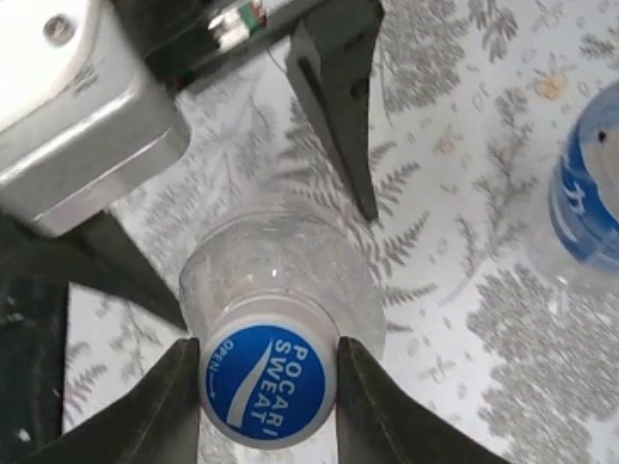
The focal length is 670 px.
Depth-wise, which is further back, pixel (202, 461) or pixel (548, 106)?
Pixel (548, 106).
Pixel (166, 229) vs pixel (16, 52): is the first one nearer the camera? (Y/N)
N.
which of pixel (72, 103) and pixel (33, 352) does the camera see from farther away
Pixel (33, 352).
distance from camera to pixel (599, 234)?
23.3 centimetres.
